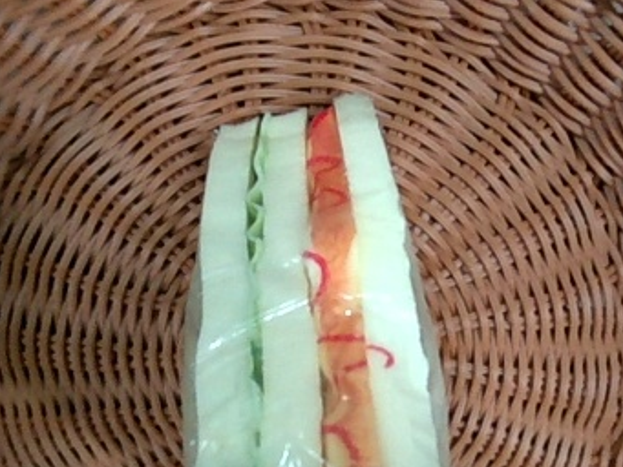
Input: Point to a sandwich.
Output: x=318, y=420
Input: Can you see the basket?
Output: yes
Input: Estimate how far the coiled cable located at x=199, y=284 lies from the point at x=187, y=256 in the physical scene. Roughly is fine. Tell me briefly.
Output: I don't see a coiled cable.
